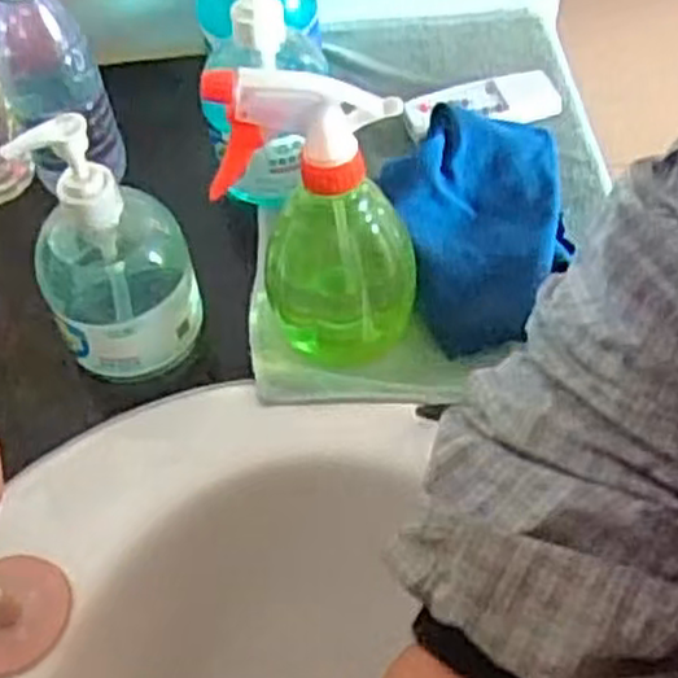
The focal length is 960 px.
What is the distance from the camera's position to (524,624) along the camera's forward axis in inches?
12.43

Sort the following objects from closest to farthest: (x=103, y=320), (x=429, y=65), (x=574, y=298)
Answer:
1. (x=574, y=298)
2. (x=103, y=320)
3. (x=429, y=65)

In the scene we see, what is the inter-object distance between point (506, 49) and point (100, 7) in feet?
1.002

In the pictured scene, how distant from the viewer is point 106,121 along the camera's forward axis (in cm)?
62.1

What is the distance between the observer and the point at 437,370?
21.72 inches

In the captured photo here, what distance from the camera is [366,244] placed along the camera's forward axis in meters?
0.488

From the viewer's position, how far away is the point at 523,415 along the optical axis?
0.344 meters

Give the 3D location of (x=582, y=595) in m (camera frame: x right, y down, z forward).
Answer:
(0.078, 0.082, 0.319)

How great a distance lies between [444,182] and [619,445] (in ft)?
0.934

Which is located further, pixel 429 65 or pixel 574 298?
pixel 429 65

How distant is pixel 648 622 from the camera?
0.319 metres

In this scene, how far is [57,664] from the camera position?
459 millimetres

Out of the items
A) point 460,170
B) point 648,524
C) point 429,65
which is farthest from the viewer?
point 429,65

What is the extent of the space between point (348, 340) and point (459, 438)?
0.649ft

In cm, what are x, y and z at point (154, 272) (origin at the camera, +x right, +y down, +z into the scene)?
(-10.1, -3.7, 52.1)

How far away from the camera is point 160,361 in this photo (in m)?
0.547

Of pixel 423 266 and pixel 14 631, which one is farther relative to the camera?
pixel 423 266

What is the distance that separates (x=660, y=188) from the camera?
0.342 m

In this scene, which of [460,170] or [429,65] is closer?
[460,170]

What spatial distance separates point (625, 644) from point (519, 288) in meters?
0.278

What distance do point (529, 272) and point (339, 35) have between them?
27.4 cm

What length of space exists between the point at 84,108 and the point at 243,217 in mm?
136

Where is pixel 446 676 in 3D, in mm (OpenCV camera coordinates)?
(37, 116, 344)
